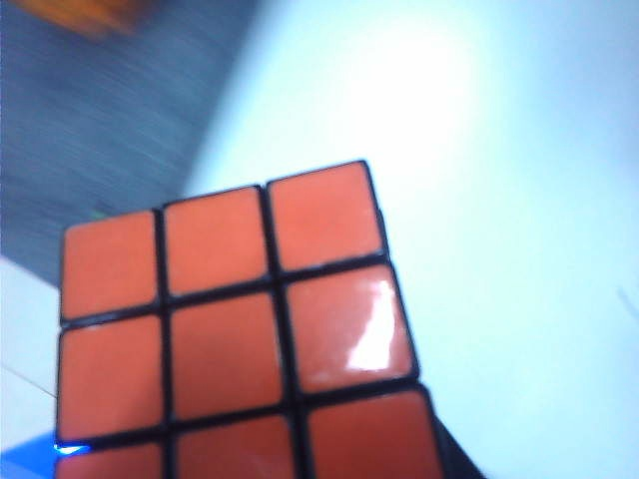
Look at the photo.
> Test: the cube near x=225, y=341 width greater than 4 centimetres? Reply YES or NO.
NO
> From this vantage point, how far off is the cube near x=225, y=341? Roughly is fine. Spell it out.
eight centimetres
